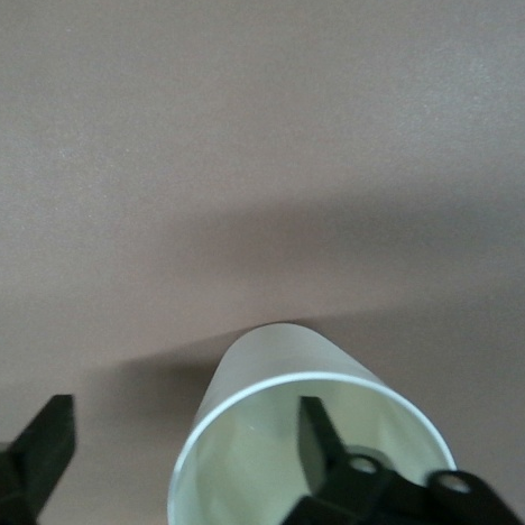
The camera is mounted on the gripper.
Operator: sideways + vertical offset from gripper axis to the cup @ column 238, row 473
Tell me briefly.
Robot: Adjust 2.0 cm to the right and 2.3 cm down.
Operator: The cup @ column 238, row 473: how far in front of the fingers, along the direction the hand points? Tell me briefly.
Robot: About 0.6 cm, forward only.
